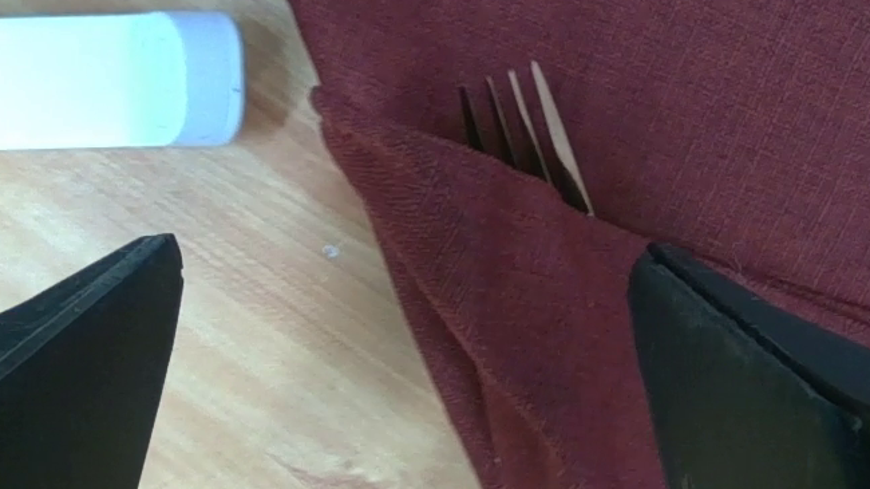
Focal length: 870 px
From the camera, how far is the fork at (528, 126)? Reply in plain English.
The estimated depth of the fork at (528, 126) from the camera is 8 inches.
If the gripper were to line up with the fork at (528, 126), would it shift left or right? Reply in plain English.
The fork at (528, 126) lies to the gripper's right.
